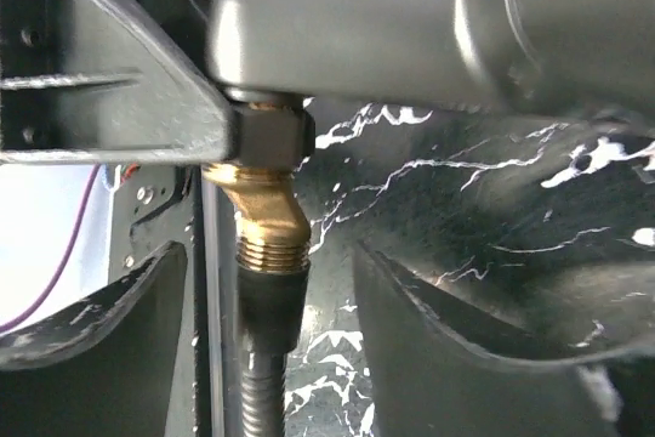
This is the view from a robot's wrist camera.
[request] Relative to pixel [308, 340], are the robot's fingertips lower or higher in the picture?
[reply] higher
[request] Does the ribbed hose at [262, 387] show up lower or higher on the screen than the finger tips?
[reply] lower
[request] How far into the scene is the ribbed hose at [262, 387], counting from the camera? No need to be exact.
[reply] 5 in
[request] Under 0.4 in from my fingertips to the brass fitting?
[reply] no
